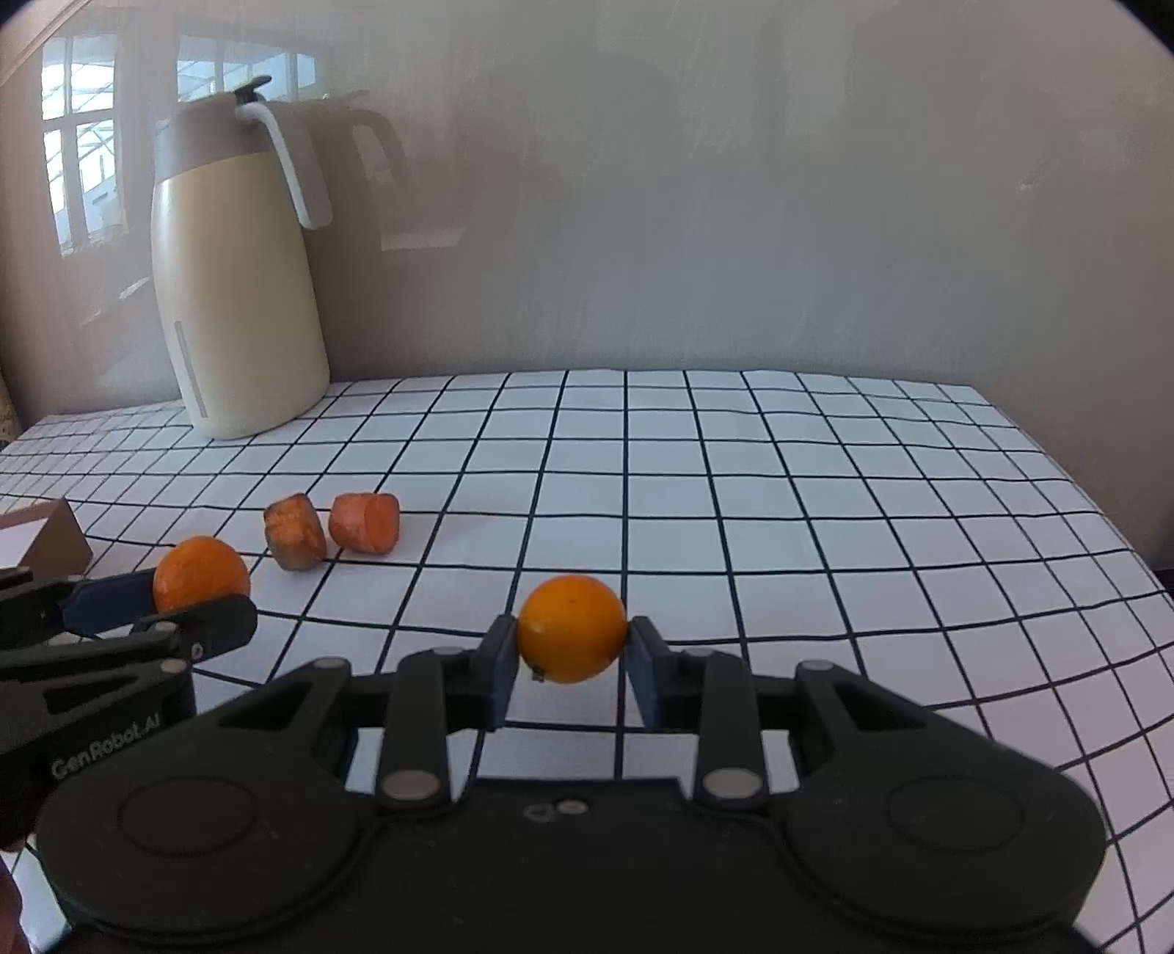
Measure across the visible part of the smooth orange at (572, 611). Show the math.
Real span ≈ 2.9 cm
Edge pixels: (572, 574), (572, 682)
Span in pixels = 682 - 574 = 108 px
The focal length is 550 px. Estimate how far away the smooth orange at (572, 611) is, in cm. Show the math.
Depth = focal length * real span / span in pixels = 550 * 2.9 / 108 = 14.8 cm
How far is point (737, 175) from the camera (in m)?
0.354
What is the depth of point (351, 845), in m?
0.045
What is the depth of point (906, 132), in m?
0.307
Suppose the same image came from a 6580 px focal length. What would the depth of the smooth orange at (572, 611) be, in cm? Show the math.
Depth = focal length * real span / span in pixels = 6580 * 2.9 / 108 = 176.7 cm
